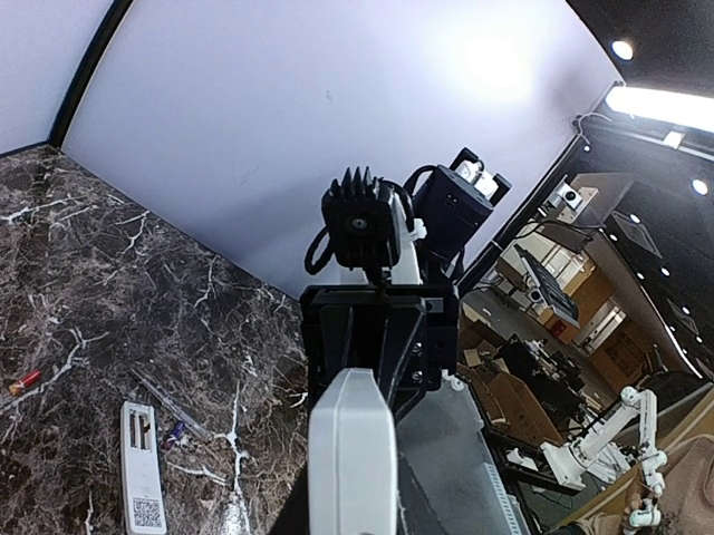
Q: Pixel x=233, y=434 or pixel x=465, y=419: which one is farther away from the camera?
A: pixel x=465, y=419
Q: Which of pixel x=122, y=380 and pixel x=35, y=212 is at the front, depth-wise?
A: pixel x=122, y=380
Q: please estimate depth for pixel x=242, y=165
A: 766 millimetres
Q: In this picture, how far from the camera is pixel x=360, y=288?
A: 249 millimetres
Q: how far is pixel x=465, y=419 from pixel x=122, y=380 in real life
A: 775 millimetres
Q: Along the viewing direction, how far away is pixel x=38, y=253?
A: 420 millimetres
Q: Distance, pixel x=233, y=434 to pixel x=38, y=253?
A: 374 millimetres
Q: Distance, pixel x=360, y=288 to pixel x=35, y=212?
A: 563 millimetres
